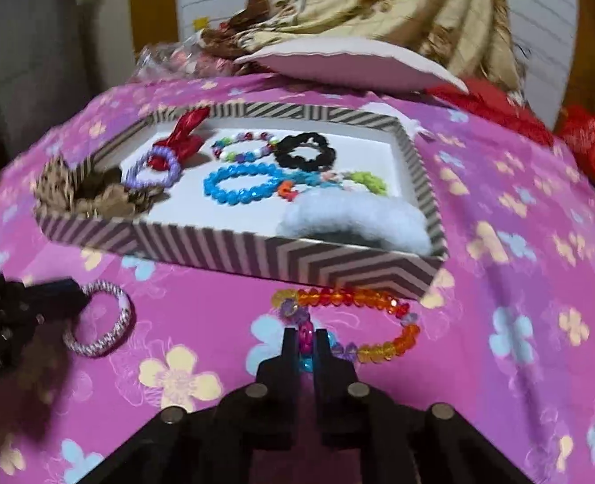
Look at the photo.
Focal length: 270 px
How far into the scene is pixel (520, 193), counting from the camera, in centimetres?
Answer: approx. 26.0 cm
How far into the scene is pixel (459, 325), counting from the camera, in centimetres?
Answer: approx. 13.5 cm
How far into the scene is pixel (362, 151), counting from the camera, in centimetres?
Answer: approx. 27.9 cm
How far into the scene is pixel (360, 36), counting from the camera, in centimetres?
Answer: approx. 65.0 cm
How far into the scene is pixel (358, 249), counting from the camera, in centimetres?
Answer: approx. 12.6 cm
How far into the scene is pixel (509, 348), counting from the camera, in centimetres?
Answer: approx. 11.9 cm
